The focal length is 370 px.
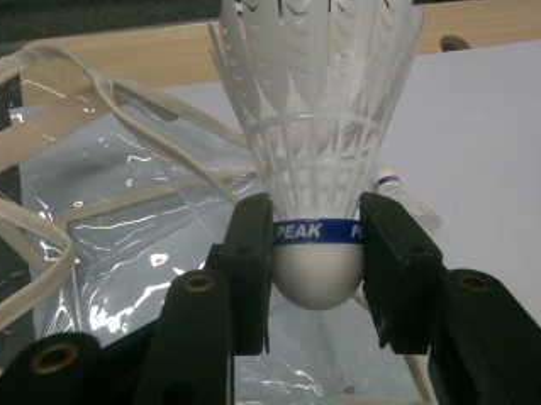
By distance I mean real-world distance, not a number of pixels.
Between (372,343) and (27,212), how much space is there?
286 mm

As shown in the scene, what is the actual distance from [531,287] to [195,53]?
1.489 ft

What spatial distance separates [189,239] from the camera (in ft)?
1.10

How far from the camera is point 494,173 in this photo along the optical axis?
421 millimetres

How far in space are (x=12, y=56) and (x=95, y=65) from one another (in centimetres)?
16.0

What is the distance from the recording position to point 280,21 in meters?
0.07

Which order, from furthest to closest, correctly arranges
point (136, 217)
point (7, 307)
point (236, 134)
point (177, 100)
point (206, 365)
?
point (136, 217) > point (236, 134) > point (177, 100) > point (7, 307) > point (206, 365)

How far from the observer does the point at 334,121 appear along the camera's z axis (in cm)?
7.2

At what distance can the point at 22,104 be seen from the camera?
1.195 feet

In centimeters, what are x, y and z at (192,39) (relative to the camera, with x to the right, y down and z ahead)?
(-9.3, -19.5, 44.0)

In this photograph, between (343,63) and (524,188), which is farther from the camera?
(524,188)

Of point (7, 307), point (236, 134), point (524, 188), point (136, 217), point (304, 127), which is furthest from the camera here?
point (524, 188)

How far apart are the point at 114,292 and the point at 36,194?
0.11 metres

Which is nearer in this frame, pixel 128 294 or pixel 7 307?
pixel 7 307

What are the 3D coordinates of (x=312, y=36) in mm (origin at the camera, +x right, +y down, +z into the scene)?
(8, -31, 68)

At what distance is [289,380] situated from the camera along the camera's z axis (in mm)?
309

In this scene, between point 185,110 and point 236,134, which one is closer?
point 185,110

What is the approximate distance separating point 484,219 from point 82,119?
1.330ft

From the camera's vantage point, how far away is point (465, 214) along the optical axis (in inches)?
15.55

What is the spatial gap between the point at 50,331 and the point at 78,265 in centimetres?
5.4

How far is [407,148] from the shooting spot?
41.1 centimetres

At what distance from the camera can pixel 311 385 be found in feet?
1.02

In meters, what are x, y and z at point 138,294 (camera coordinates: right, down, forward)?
(-0.112, 0.078, 0.314)
